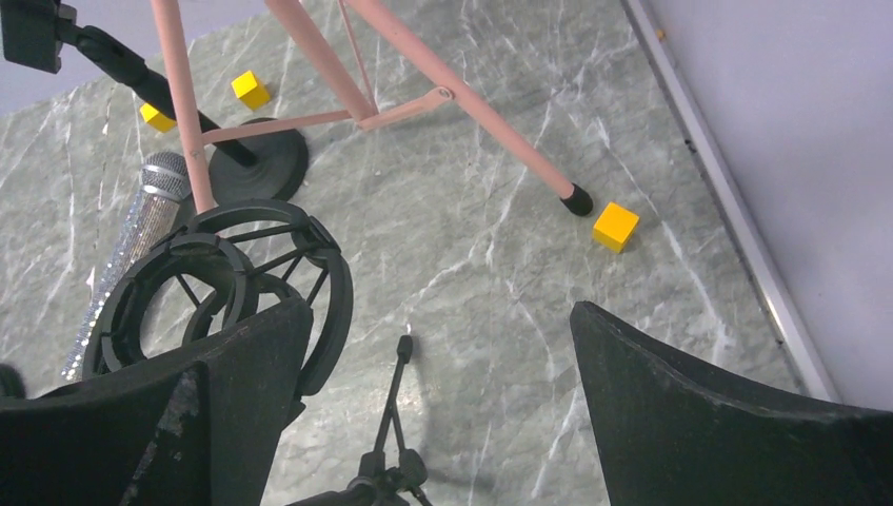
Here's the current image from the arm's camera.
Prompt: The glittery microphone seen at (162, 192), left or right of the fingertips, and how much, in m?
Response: 0.285 to the left

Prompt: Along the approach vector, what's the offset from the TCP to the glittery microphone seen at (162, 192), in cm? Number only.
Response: 25.2

